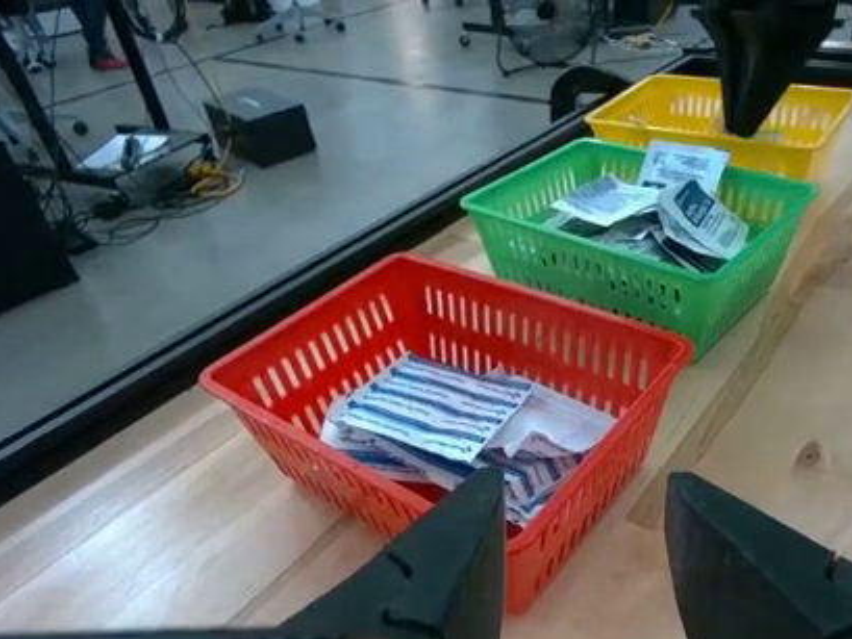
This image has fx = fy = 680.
distance camera to the green basket at [692, 302]	0.304 metres
lateral move to align with the red plastic basket at [423, 309]	0.060 metres left
axial distance tip to the red plastic basket at [423, 309]	0.214 metres
lateral correction for the green basket at [692, 302]	Right
